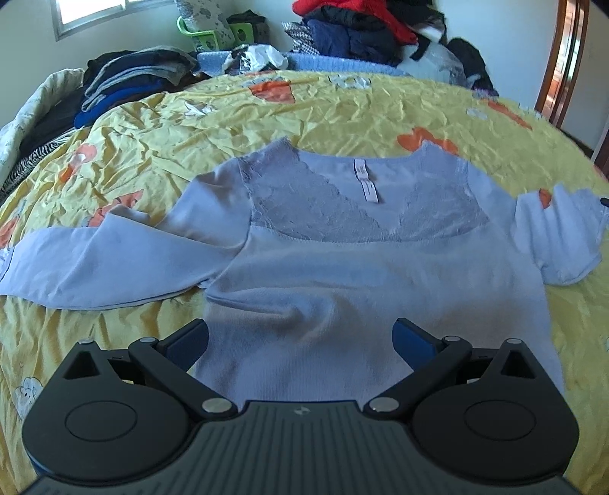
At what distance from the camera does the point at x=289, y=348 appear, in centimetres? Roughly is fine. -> About 18 centimetres.
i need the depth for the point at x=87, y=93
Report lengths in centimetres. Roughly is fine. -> About 47 centimetres.
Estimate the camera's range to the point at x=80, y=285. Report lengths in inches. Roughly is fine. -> About 8 inches.
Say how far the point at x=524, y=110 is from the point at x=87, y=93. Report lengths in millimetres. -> About 1173 millimetres.
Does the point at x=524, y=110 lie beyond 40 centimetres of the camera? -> Yep.
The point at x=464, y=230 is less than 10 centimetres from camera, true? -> Nope.
